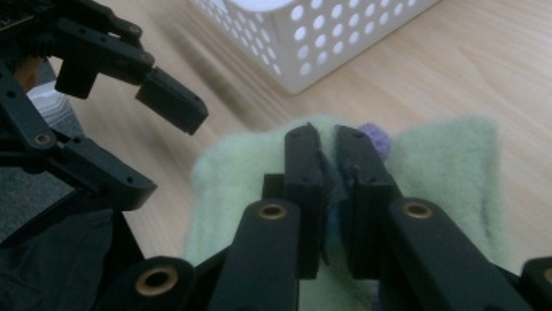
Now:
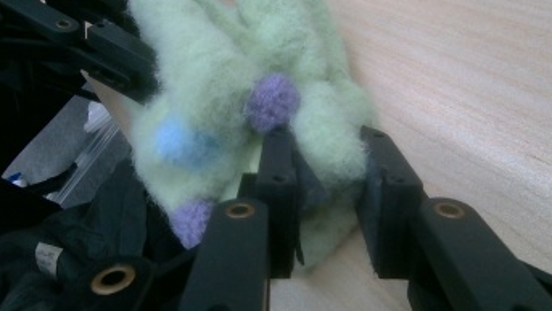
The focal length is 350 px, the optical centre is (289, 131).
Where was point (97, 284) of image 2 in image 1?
on the gripper
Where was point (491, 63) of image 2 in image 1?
hidden
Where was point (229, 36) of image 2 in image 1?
hidden
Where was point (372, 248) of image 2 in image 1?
on the gripper
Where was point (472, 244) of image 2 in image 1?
on the gripper
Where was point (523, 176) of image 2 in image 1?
out of view
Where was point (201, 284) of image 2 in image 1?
on the gripper
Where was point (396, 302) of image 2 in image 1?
out of view
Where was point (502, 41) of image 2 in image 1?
hidden
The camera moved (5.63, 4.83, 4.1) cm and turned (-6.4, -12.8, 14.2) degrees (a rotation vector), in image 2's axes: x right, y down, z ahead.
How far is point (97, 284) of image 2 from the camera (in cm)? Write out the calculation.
Same point in image 1: it moves with the camera, so can't triangulate
Depth ≈ 5.5 cm
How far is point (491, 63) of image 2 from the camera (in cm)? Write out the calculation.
Same point in image 1: hidden, so can't triangulate
Depth ≈ 11.7 cm
